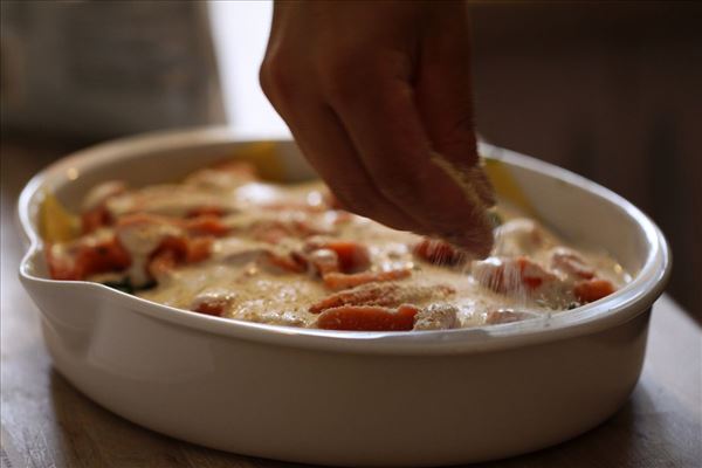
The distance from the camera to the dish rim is 604mm.
